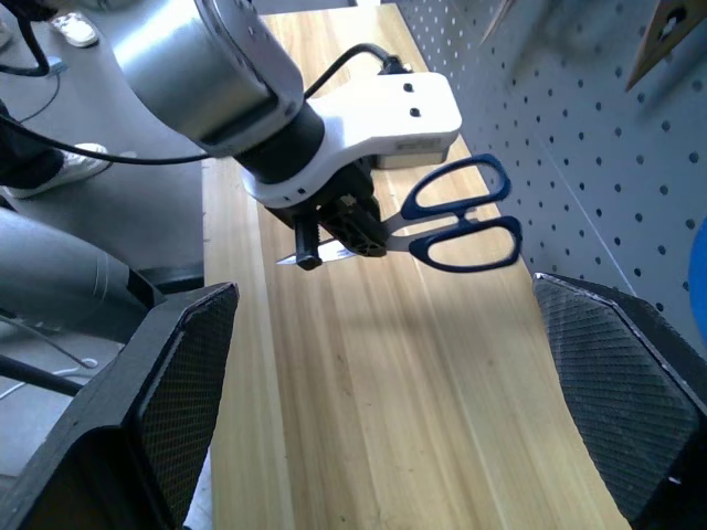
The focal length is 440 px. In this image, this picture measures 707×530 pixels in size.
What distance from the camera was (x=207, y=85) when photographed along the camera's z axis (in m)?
0.180

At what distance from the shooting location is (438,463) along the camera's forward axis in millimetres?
308

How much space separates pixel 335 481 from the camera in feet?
0.991

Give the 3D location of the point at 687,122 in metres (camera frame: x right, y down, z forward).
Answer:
(0.170, -0.072, 0.217)

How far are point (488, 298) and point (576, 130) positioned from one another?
0.494 ft

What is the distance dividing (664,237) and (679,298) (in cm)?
3.5

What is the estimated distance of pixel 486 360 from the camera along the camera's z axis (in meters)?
0.350

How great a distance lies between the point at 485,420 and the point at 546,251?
0.148m

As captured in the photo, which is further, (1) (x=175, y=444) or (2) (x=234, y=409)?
(2) (x=234, y=409)

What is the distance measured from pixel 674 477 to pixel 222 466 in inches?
11.98

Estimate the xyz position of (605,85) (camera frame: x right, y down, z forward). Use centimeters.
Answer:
(15.8, -11.1, 26.6)

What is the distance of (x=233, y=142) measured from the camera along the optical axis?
20.4 centimetres

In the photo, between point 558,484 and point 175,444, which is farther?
point 558,484

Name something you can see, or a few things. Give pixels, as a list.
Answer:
- scissors (442, 226)

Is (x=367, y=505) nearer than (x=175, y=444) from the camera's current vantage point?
No

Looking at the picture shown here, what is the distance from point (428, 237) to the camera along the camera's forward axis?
295mm

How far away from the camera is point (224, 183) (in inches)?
17.78

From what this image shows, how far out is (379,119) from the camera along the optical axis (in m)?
0.224
